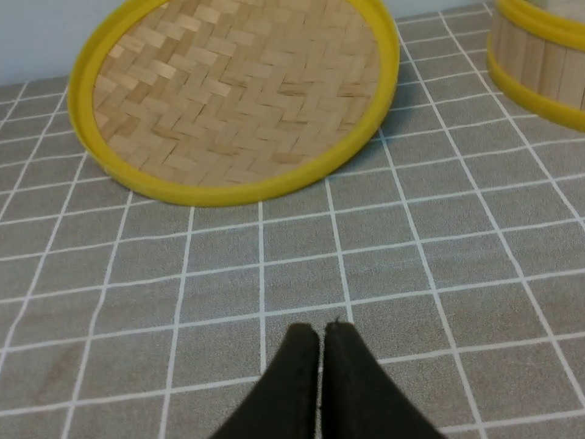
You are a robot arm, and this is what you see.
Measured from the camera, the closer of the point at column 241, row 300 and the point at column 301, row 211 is the point at column 241, row 300.
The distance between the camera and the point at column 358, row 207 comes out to 358 millimeters.
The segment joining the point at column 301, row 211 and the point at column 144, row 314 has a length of 118 millimeters.
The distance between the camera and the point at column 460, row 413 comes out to 241 millimeters.
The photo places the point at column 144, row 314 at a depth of 313 millimeters.
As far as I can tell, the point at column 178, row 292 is 322 millimeters from the camera.
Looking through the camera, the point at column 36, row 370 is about 294 millimeters away.
